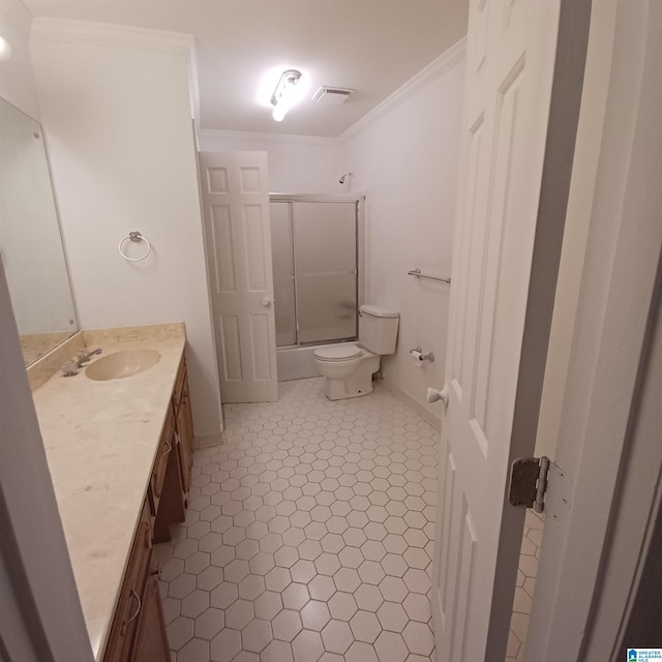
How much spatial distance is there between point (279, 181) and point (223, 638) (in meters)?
3.80

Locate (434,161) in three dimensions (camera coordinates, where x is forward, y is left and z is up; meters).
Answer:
(2.49, -0.71, 1.16)

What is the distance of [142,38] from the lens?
1.92 m

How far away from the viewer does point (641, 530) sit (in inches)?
16.1

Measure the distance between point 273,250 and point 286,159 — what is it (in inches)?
42.5

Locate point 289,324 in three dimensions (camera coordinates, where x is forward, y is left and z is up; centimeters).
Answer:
(379, 44, 7)

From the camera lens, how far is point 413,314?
116 inches

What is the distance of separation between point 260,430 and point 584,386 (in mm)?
2544

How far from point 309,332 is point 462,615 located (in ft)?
10.1

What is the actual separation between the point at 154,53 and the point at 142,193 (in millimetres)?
733

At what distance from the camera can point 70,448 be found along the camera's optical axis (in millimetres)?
1110

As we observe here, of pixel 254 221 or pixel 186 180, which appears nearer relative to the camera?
pixel 186 180

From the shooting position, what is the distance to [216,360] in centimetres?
286

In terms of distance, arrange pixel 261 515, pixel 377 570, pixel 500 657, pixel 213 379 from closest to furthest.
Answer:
1. pixel 500 657
2. pixel 377 570
3. pixel 261 515
4. pixel 213 379

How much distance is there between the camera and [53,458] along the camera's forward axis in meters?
1.06

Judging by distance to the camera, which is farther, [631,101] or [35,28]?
[35,28]

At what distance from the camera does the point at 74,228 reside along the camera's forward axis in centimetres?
204

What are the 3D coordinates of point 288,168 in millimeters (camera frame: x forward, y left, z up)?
(3941, 464, 1761)

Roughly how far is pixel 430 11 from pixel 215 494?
9.19 ft

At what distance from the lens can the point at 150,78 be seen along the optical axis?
198 centimetres

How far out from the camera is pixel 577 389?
475 millimetres

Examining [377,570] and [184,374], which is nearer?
[377,570]

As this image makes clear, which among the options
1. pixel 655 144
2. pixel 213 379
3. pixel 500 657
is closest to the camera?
pixel 655 144
